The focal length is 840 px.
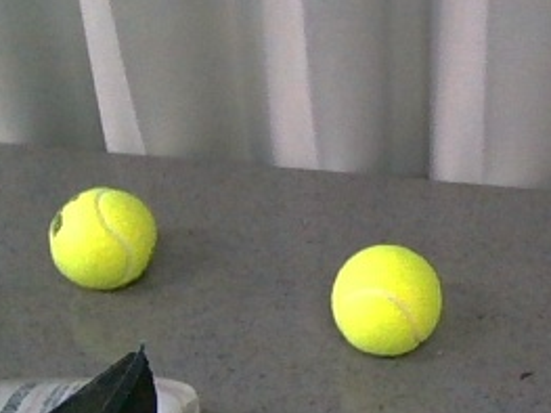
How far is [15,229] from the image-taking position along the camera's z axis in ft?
2.22

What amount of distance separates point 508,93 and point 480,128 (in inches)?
1.55

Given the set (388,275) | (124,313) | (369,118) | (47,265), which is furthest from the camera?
(369,118)

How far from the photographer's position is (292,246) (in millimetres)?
629

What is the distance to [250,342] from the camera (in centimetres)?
53.9

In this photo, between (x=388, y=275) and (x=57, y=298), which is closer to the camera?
(x=388, y=275)

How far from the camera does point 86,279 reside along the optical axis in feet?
1.90

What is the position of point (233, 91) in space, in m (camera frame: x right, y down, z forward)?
(-0.035, -0.101, 0.745)

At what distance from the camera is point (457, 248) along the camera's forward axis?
23.94 inches

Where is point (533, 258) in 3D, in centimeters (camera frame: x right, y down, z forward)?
(18.7, 3.8, 58.9)

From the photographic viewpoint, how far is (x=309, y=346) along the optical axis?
532 mm

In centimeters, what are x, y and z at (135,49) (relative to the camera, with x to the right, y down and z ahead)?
(-11.3, -13.0, 71.3)

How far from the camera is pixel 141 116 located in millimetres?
747

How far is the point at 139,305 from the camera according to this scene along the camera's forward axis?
23.01 inches

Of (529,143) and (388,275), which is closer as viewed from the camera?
(388,275)

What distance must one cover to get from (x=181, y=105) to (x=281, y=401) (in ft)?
1.11

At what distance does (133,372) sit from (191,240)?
549 millimetres

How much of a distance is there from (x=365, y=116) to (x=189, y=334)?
0.25 m

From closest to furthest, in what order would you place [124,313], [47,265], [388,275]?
[388,275] → [124,313] → [47,265]

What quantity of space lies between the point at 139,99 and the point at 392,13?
230 mm

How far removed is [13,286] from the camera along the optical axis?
0.62 metres

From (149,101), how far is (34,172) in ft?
0.38
